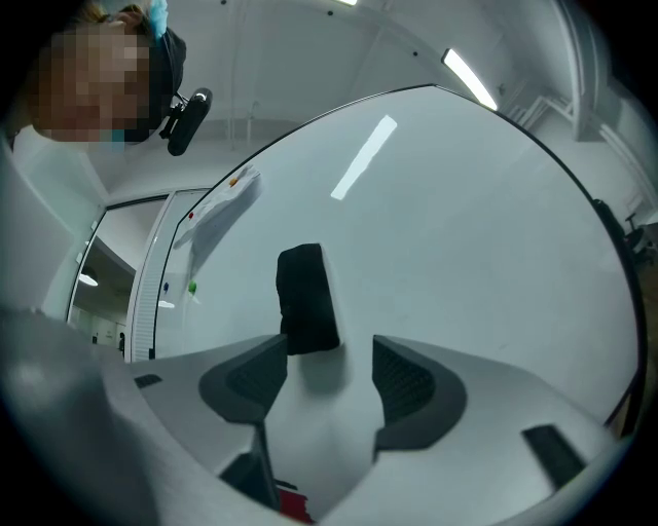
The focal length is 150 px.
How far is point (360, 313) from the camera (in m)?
0.15
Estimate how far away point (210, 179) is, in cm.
115.9
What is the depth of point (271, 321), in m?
0.19
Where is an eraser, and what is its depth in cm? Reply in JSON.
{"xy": [307, 298], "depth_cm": 13.9}
